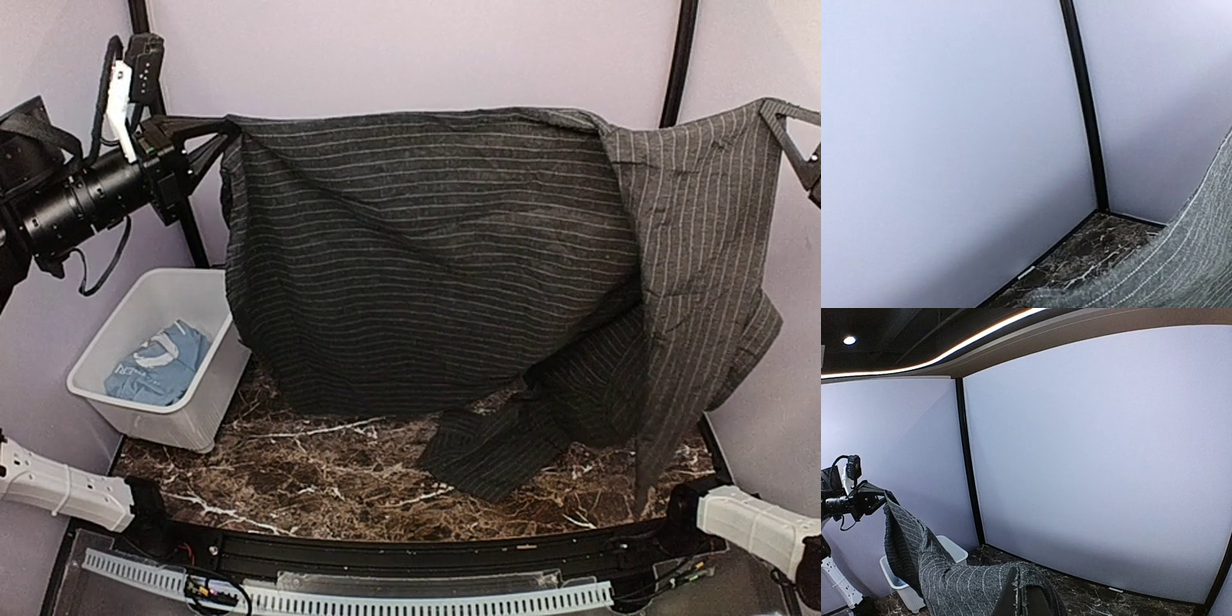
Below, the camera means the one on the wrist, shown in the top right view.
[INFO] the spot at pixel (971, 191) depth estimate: 30.6 in
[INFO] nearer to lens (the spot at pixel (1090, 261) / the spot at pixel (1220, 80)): the spot at pixel (1220, 80)
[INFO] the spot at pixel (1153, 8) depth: 29.6 in
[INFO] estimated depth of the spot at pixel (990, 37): 30.2 in
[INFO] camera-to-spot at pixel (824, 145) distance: 21.0 in
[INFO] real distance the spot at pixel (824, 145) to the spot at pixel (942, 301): 18.4 in
